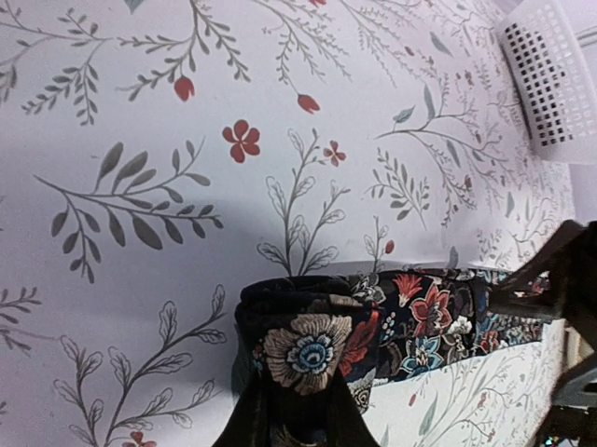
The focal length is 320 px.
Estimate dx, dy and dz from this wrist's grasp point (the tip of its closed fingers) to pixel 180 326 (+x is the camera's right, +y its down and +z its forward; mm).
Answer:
(-41, -14, 9)

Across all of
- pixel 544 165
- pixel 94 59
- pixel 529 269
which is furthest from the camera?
pixel 544 165

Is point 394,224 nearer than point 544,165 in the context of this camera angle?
Yes

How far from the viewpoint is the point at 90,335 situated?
85mm

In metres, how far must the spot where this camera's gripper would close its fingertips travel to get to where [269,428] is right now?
0.033

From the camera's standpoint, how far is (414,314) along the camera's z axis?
147 millimetres

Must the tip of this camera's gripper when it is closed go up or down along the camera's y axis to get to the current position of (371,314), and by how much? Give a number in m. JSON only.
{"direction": "up", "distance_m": 0.023}

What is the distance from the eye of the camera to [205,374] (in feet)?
0.342

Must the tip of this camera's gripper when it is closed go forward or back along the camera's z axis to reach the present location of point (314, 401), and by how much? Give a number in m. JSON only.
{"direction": "back", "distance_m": 0.024}

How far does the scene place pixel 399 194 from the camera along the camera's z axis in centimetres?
16.7

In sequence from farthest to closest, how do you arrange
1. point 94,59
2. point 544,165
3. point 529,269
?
point 544,165 > point 529,269 > point 94,59

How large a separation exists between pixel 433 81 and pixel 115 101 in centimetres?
20.6

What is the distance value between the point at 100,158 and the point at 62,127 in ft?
0.061

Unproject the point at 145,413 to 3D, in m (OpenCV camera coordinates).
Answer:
(-0.054, 0.070, 0.090)

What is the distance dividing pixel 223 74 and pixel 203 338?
0.103 m

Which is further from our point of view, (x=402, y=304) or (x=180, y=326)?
(x=402, y=304)

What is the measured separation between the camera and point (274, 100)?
0.430 feet

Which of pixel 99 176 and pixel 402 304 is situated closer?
pixel 99 176

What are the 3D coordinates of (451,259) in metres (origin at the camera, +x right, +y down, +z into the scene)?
(0.101, 0.026, 0.190)

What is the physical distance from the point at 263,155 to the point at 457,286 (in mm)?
129

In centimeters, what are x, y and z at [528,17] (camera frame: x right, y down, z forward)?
(28.5, -24.7, 26.2)

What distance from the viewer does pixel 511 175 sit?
10.59 inches

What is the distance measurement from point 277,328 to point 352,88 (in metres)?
0.132

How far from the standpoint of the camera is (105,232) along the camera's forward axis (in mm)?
92

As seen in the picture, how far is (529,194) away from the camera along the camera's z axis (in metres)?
0.298

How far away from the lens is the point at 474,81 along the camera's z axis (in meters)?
0.247

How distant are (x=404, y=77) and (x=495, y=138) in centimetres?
14.0
